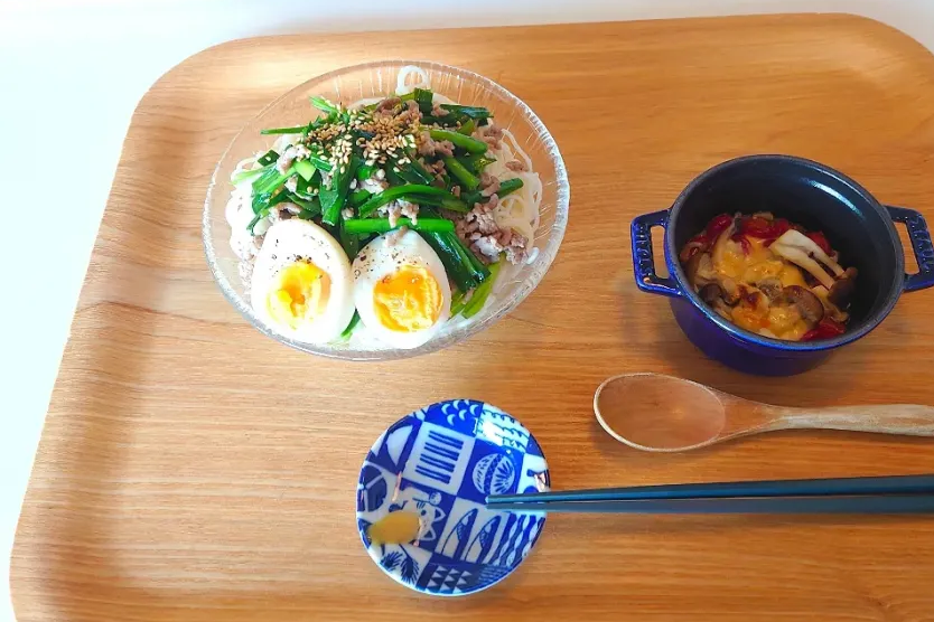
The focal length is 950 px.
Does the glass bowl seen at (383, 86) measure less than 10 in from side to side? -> Yes.
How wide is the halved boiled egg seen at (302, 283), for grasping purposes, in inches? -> 1.8 in.
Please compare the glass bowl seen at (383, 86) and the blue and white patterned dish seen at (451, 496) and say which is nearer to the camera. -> The blue and white patterned dish.
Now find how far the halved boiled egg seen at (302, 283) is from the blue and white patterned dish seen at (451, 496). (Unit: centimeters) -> 11.2 cm.
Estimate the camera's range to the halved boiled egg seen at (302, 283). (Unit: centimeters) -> 41.3 cm.
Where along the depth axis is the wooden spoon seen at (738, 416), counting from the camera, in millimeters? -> 409 mm.
